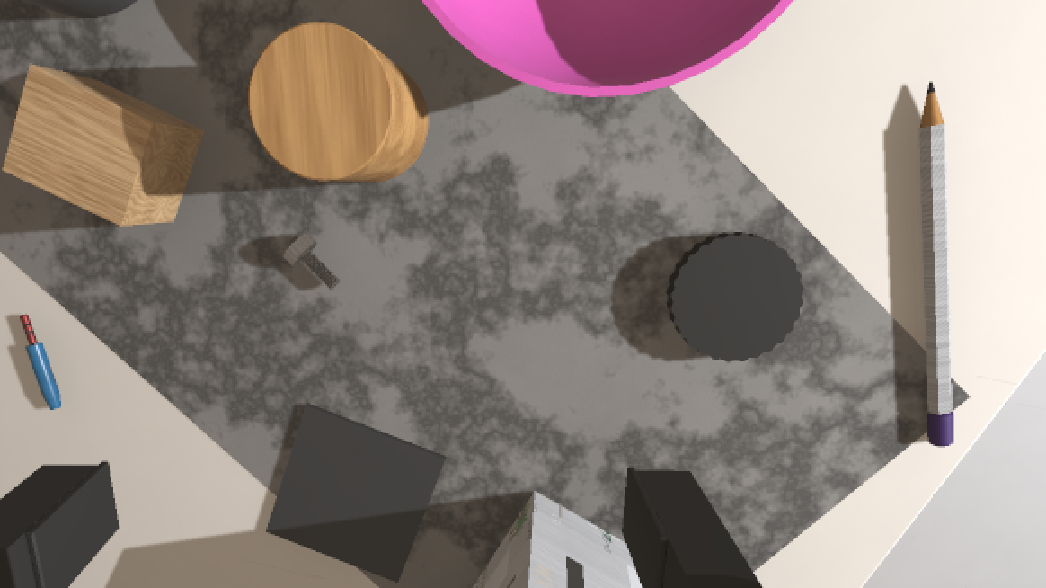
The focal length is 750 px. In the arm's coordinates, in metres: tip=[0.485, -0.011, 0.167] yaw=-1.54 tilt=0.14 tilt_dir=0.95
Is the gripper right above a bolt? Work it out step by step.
Bolt: at (310, 259)
Where the gripper would land: (473, 324)
Offset right in the image ≈ -0.068 m
Offset up in the image ≈ 0.027 m
Image right, in the arm's axes = (cos(yaw), sin(yaw)) = (cos(-1.54), sin(-1.54)) = (0.031, -1.000)
Image up, in the arm's axes = (-sin(yaw), cos(yaw)) = (1.000, 0.031)
Move = offset right × image right + offset up × image up = -0.068 × (0.031, -1.000) + 0.027 × (1.000, 0.031) = (0.025, 0.069) m
Target = tip + move = (0.485, -0.011) + (0.025, 0.069) = (0.510, 0.058) m
Distance to move = √(0.025² + 0.069²) = 0.073 m
Lined up (within 0.02 m)? 0.073 ≥ 0.02, so no
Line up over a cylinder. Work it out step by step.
Cylinder: at (335, 106)
Where the gripper would land: (473, 324)
Offset right in the image ≈ -0.037 m
Offset up in the image ≈ 0.082 m
Image right, in the arm's axes = (cos(yaw), sin(yaw)) = (cos(-1.54), sin(-1.54)) = (0.031, -1.000)
Image up, in the arm's axes = (-sin(yaw), cos(yaw)) = (1.000, 0.031)
Move = offset right × image right + offset up × image up = -0.037 × (0.031, -1.000) + 0.082 × (1.000, 0.031) = (0.081, 0.040) m
Target = tip + move = (0.485, -0.011) + (0.081, 0.040) = (0.566, 0.029) m
Distance to move = √(0.081² + 0.040²) = 0.090 m
Lined up before moving (within 0.02 m)? 0.090 ≥ 0.02, so no
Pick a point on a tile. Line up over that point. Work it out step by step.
Tile: at (354, 493)
Where the gripper would land: (473, 324)
Offset right in the image ≈ -0.053 m
Offset up in the image ≈ -0.079 m
Image right, in the arm's axes = (cos(yaw), sin(yaw)) = (cos(-1.54), sin(-1.54)) = (0.031, -1.000)
Image up, in the arm's axes = (-sin(yaw), cos(yaw)) = (1.000, 0.031)
Move = offset right × image right + offset up × image up = -0.053 × (0.031, -1.000) + (-0.079) × (1.000, 0.031) = (-0.081, 0.051) m
Target = tip + move = (0.485, -0.011) + (-0.081, 0.051) = (0.404, 0.040) m
Distance to move = √((-0.081)² + 0.051²) = 0.096 m
Lined up before moving (within 0.02 m)? 0.096 ≥ 0.02, so no
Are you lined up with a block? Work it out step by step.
Block: at (101, 148)
Where the gripper would land: (473, 324)
Offset right in the image ≈ -0.136 m
Offset up in the image ≈ 0.070 m
Image right, in the arm's axes = (cos(yaw), sin(yaw)) = (cos(-1.54), sin(-1.54)) = (0.031, -1.000)
Image up, in the arm's axes = (-sin(yaw), cos(yaw)) = (1.000, 0.031)
Move = offset right × image right + offset up × image up = -0.136 × (0.031, -1.000) + 0.070 × (1.000, 0.031) = (0.066, 0.138) m
Target = tip + move = (0.485, -0.011) + (0.066, 0.138) = (0.551, 0.127) m
Distance to move = √(0.066² + 0.138²) = 0.153 m
Lined up (within 0.02 m)? 0.153 ≥ 0.02, so no
